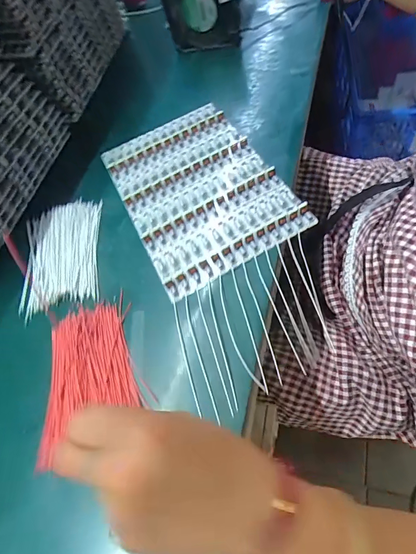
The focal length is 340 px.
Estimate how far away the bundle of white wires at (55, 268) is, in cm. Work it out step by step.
Opposite edges: (102, 201), (26, 321)
Real size ~ 18.4 cm
Apparent size = sqrt((102 - 26)**2 + (321 - 201)**2) = 142 px
Depth = focal length * real size / apparent size = 340 * 18.4 / 142 = 44.1 cm
